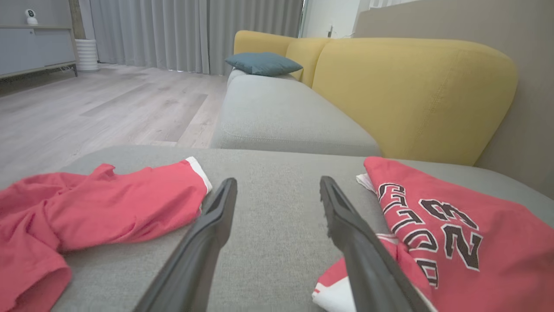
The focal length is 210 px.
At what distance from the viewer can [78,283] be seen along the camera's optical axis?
0.179 metres

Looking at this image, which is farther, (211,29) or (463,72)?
(211,29)

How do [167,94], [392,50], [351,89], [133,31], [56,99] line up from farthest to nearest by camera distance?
[133,31], [167,94], [56,99], [351,89], [392,50]

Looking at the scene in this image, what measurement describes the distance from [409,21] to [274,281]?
141.6 cm

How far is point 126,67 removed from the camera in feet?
9.810

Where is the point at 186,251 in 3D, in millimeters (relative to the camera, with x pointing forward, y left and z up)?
(65, 28, -27)

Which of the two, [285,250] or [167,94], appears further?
[167,94]

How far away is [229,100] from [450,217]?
0.843m

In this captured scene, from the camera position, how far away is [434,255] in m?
0.205

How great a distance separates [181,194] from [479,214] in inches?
15.47

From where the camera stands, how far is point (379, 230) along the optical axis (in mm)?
273

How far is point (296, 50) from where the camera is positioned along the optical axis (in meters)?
2.086

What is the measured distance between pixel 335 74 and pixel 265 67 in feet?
1.927

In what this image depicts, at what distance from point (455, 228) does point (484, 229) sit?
67mm

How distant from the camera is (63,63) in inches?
80.10

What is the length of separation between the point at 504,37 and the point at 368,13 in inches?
41.15

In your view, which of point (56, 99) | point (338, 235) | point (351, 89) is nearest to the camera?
point (338, 235)

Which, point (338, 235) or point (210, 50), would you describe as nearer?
point (338, 235)

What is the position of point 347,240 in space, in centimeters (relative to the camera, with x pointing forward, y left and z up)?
(7.5, -2.5, -2.7)

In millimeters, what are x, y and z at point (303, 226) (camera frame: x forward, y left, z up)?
(267, -33, -77)

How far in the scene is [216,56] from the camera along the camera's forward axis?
10.867 feet

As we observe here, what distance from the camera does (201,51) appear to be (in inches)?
126.89

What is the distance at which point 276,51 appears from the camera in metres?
2.565
